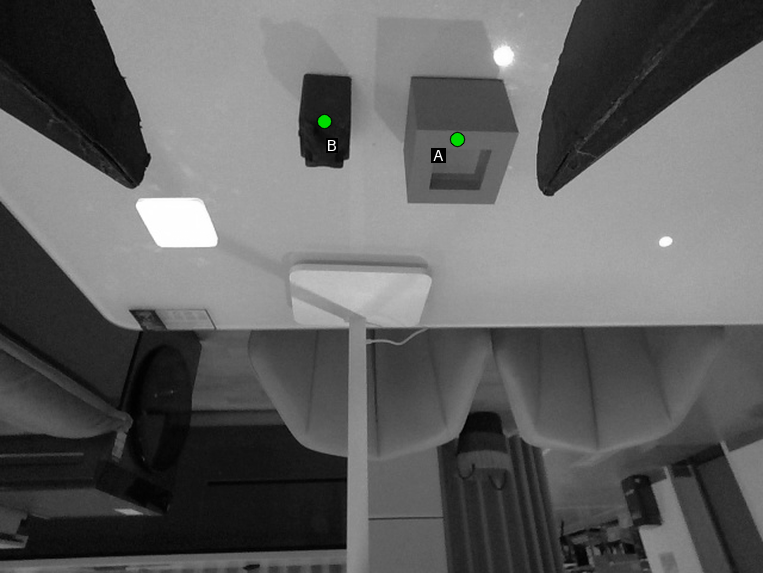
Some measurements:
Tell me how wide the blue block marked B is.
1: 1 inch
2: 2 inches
2
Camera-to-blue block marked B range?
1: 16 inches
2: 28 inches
1
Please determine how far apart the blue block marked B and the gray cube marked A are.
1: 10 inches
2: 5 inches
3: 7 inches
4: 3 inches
2
